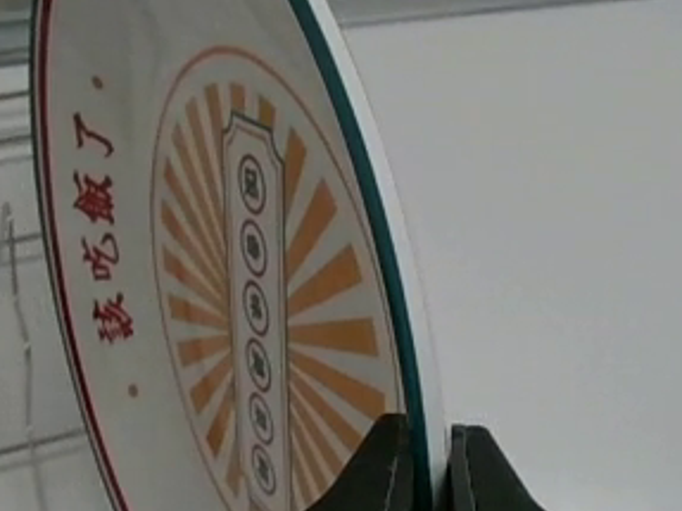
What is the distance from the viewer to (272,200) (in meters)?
0.20

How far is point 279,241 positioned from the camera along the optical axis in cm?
19.8

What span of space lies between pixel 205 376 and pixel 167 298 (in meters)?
0.03

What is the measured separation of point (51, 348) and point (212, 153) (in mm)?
307

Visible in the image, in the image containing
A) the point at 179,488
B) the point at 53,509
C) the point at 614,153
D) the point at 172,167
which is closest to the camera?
the point at 172,167

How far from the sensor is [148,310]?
0.874 ft

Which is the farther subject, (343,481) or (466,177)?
(466,177)

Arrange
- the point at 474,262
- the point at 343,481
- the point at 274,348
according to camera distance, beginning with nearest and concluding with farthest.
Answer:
the point at 343,481 → the point at 274,348 → the point at 474,262

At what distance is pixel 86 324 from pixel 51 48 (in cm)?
8.2

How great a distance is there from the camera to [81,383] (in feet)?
0.97

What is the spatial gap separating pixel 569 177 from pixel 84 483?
0.33m

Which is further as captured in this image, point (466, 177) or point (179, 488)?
point (466, 177)

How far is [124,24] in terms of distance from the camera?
0.743 ft

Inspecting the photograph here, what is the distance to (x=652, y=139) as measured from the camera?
58.7 centimetres

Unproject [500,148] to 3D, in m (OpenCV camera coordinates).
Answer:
(0.098, -0.065, 0.573)

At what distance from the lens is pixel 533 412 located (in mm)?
493

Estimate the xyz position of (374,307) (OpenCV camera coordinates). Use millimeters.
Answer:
(6, 10, 172)

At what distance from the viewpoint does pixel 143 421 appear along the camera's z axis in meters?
0.28

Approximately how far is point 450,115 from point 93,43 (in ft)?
1.20

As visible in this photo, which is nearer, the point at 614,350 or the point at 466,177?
the point at 614,350

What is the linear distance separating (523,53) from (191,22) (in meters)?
0.44

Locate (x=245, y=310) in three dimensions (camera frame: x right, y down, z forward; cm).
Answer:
(-2.1, 1.3, 21.9)

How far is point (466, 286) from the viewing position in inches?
20.68
